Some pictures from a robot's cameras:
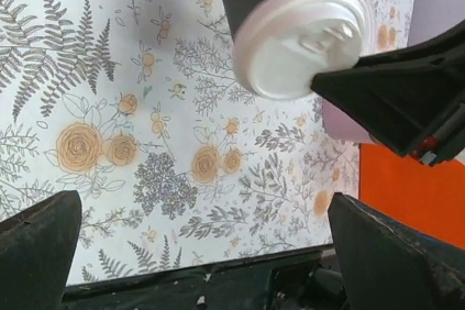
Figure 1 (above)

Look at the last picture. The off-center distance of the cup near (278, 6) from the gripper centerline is 0.041 m to the right.
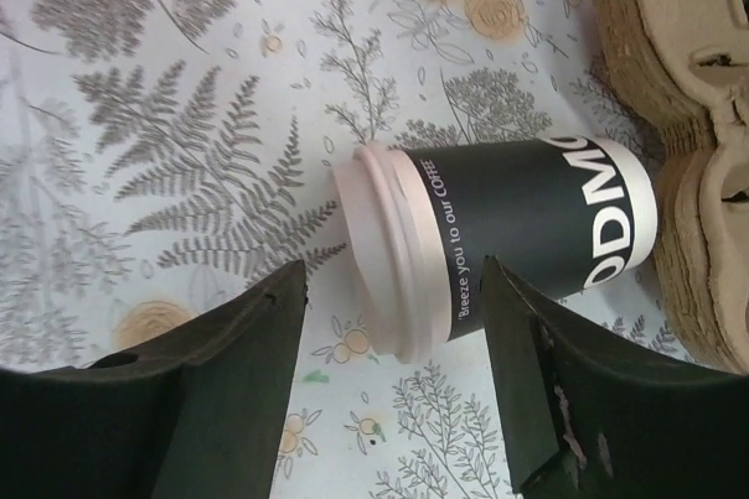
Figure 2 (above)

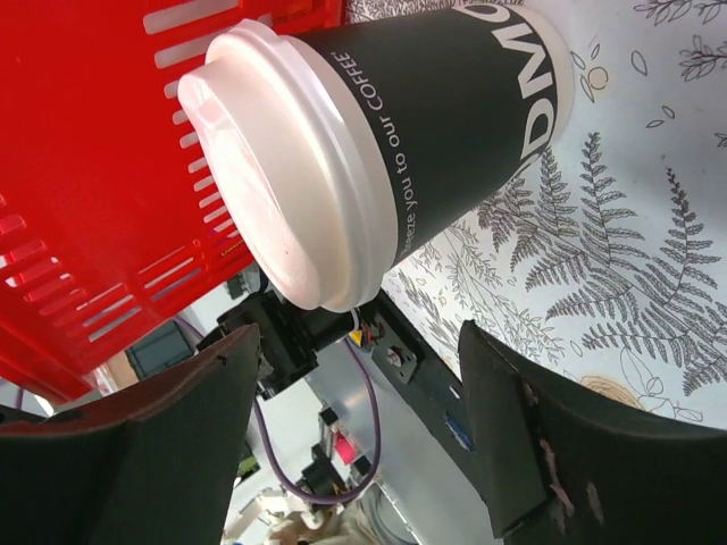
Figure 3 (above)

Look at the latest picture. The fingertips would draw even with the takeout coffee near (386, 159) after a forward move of 0.011 m.
